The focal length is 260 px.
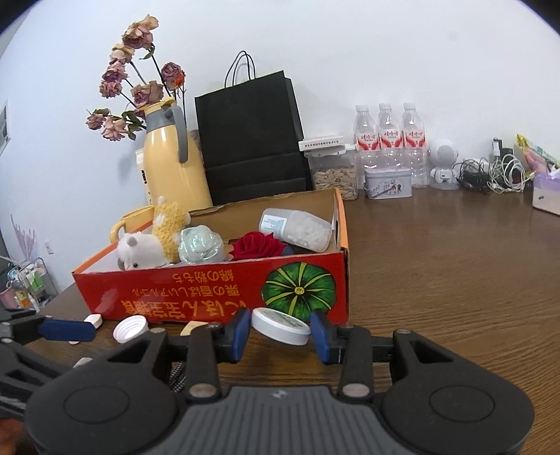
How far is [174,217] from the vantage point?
379 mm

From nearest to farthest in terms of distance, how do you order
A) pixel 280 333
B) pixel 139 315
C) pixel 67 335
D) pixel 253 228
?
pixel 280 333 < pixel 67 335 < pixel 139 315 < pixel 253 228

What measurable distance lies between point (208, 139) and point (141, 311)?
0.50 meters

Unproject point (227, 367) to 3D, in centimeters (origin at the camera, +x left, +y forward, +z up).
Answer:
(4.2, 18.8, -9.0)

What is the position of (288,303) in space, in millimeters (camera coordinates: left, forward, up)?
(-6, 206, -40)

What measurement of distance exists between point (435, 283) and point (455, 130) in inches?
22.50

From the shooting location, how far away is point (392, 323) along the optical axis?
0.20m

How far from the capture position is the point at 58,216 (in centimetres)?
101.4

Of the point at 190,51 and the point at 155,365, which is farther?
the point at 190,51

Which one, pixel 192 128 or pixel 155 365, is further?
pixel 192 128

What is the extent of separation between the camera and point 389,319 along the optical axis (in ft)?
0.67

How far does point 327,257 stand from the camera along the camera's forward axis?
0.599 feet

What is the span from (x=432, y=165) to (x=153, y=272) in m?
0.67

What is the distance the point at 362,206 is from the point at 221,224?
0.938 ft

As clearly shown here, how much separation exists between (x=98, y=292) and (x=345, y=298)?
0.889 ft

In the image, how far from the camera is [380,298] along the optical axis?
23.5 cm

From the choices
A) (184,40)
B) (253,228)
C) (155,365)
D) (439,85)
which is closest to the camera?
(155,365)

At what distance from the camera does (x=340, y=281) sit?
0.19m

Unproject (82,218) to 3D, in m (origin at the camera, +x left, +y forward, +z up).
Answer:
(0.943, 0.968, 0.163)

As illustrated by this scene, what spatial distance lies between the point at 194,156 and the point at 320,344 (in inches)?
20.94

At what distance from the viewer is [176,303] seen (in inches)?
9.00

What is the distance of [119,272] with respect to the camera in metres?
0.23

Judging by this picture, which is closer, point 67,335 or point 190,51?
point 67,335
